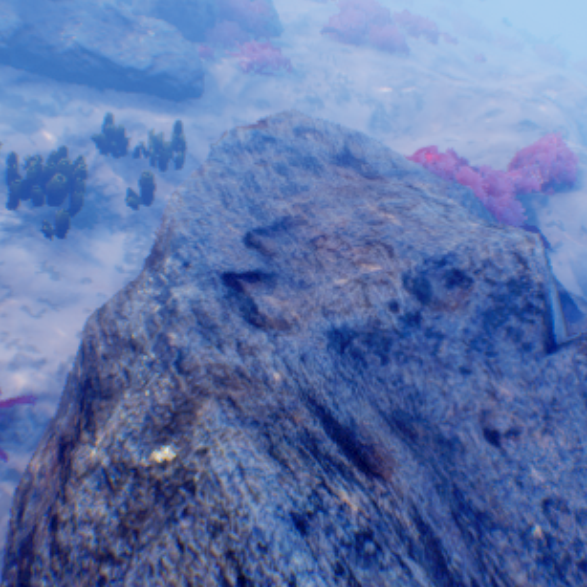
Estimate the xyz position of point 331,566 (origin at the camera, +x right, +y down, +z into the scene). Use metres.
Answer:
(0.20, 1.32, 3.14)

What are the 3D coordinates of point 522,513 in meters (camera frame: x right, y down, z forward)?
(1.68, 1.57, 4.54)

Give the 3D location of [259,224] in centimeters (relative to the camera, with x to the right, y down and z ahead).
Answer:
(-33, -71, 601)

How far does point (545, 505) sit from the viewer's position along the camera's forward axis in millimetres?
4599

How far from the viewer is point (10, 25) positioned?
11101mm

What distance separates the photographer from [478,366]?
5.09 m

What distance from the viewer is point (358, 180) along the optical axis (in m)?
7.16

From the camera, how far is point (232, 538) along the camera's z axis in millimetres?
3193

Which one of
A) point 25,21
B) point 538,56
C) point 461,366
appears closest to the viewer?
point 461,366

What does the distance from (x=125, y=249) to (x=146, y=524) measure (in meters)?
6.69

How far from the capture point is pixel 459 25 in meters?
31.0

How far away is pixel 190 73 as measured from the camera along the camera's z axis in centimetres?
1260

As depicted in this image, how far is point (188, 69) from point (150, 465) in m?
10.6

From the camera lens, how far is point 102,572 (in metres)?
3.49

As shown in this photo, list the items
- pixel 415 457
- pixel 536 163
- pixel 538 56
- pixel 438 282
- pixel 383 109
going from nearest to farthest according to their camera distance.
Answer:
pixel 415 457, pixel 438 282, pixel 536 163, pixel 383 109, pixel 538 56

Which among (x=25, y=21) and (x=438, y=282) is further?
(x=25, y=21)

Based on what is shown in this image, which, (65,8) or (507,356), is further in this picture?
(65,8)

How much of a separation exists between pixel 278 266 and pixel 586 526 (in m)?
3.17

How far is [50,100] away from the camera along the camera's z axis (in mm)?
11525

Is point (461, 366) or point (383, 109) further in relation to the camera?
point (383, 109)

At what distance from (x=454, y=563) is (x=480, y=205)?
6057 millimetres

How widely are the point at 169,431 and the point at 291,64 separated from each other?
1271cm

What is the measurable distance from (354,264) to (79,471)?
282 cm
